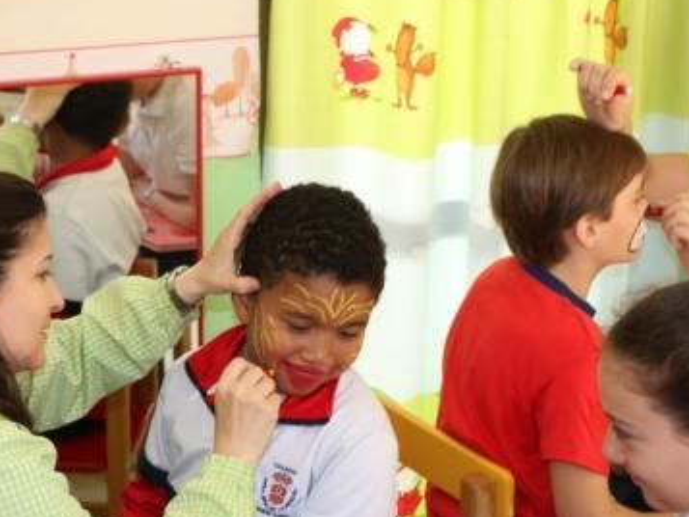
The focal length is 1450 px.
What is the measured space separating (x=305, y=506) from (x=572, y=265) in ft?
1.62

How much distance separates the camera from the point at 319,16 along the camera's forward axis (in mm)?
2200

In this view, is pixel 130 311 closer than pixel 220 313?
Yes

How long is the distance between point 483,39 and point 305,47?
33cm

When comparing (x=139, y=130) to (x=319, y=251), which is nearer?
(x=319, y=251)

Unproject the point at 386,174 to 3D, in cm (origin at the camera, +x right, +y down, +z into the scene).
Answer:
(7, -13, 233)

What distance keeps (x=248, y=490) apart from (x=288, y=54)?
0.92 metres

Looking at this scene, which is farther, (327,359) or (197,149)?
(197,149)

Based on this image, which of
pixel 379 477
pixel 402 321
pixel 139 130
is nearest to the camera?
pixel 379 477

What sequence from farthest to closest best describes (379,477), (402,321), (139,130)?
(402,321) > (139,130) > (379,477)

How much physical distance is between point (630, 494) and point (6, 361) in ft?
3.14

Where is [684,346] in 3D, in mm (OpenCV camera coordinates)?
(326, 84, 1407)

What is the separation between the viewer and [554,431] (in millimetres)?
1720

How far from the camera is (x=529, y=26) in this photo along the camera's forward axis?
242 centimetres

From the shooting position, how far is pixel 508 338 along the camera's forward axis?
70.5 inches

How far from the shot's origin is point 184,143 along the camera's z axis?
2.13 m

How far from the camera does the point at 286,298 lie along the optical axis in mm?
1637

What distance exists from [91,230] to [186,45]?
313 mm

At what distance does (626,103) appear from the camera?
205cm

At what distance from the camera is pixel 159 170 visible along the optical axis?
2093 mm

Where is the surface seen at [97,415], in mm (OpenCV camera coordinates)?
(-354, 226, 2070)

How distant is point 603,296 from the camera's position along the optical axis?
269 cm

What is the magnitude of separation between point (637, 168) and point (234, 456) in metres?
0.73
